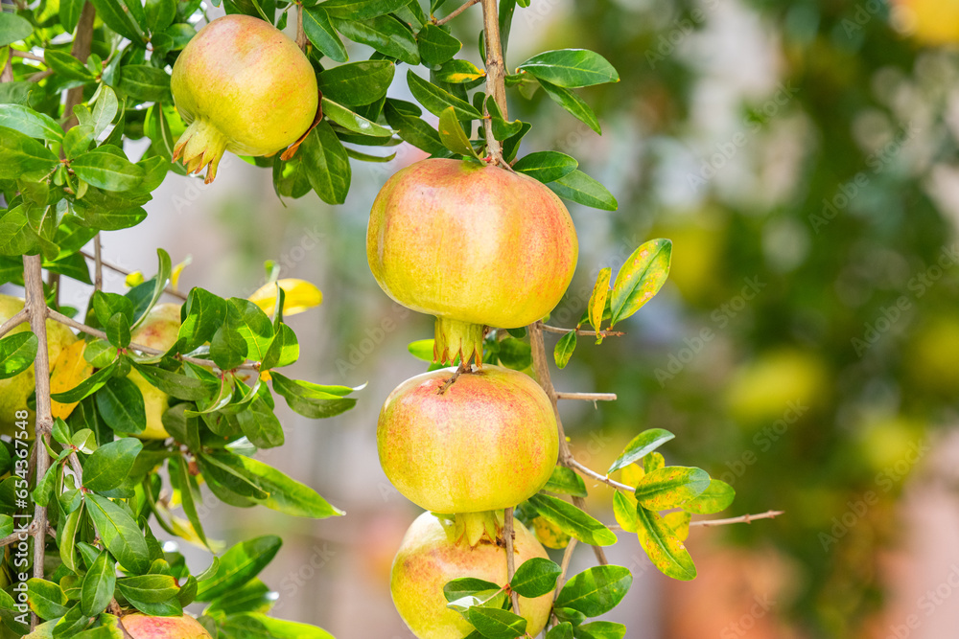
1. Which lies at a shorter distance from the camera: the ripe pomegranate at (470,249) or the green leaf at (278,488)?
ripe pomegranate
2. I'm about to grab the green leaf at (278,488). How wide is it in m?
0.017
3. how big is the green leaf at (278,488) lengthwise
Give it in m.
0.067
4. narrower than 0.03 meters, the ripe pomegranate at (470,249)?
Nope.
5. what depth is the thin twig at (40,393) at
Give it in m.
0.460
